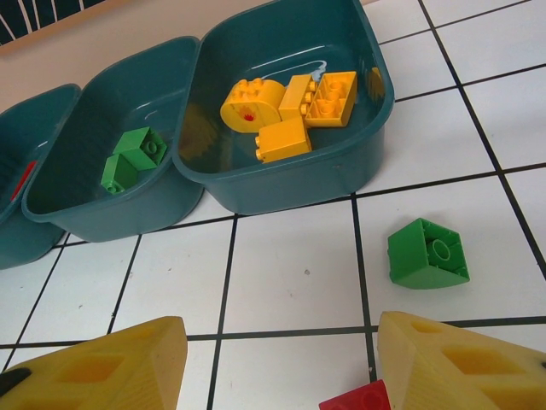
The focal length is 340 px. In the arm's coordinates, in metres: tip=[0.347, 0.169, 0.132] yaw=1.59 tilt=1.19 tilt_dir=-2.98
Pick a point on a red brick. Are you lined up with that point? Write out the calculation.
Red brick: pixel (354, 398)
Going straight down, the gripper lands at: (341, 394)
Offset right in the image ≈ 0.005 m
Offset up in the image ≈ -0.003 m
Image right, in the arm's axes = (cos(yaw), sin(yaw)) = (cos(1.59), sin(1.59)) = (-0.019, 1.000)
Image up, in the arm's axes = (-sin(yaw), cos(yaw)) = (-1.000, -0.019)
Move = offset right × image right + offset up × image up = 0.005 × (-0.019, 1.000) + (-0.003) × (-1.000, -0.019) = (0.003, 0.005) m
Target = tip + move = (0.347, 0.169) + (0.003, 0.005) = (0.350, 0.174) m
Length of the move = √(0.003² + 0.005²) = 0.006 m
Lined up (within 0.02 m)? 0.006 < 0.02, so yes
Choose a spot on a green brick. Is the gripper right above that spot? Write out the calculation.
Green brick: pixel (426, 254)
Going straight down, the gripper lands at: (341, 394)
Offset right in the image ≈ 0.054 m
Offset up in the image ≈ 0.065 m
Image right, in the arm's axes = (cos(yaw), sin(yaw)) = (cos(1.59), sin(1.59)) = (-0.019, 1.000)
Image up, in the arm's axes = (-sin(yaw), cos(yaw)) = (-1.000, -0.019)
Move = offset right × image right + offset up × image up = 0.054 × (-0.019, 1.000) + 0.065 × (-1.000, -0.019) = (-0.066, 0.053) m
Target = tip + move = (0.347, 0.169) + (-0.066, 0.053) = (0.281, 0.222) m
Length of the move = √((-0.066)² + 0.053²) = 0.085 m
Lined up (within 0.02 m)? 0.085 ≥ 0.02, so no
